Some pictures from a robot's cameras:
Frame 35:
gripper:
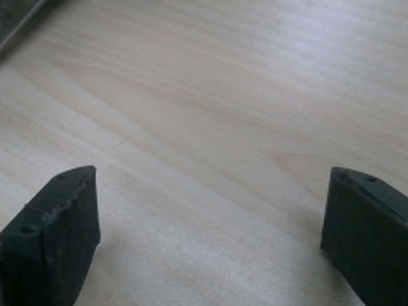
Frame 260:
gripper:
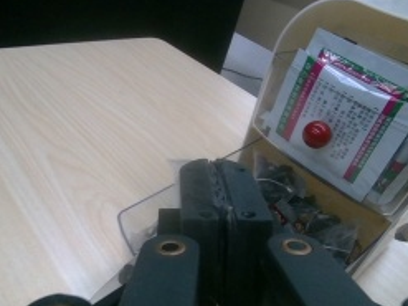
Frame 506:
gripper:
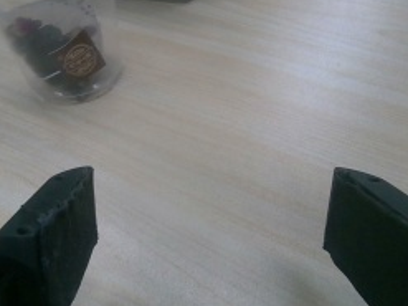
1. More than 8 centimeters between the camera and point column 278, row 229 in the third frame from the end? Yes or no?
Yes
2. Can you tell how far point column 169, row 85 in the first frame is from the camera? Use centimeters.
14.2
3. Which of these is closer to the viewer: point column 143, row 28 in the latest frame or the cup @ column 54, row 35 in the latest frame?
cup @ column 54, row 35 in the latest frame
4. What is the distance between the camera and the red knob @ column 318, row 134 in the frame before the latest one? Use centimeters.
22.7
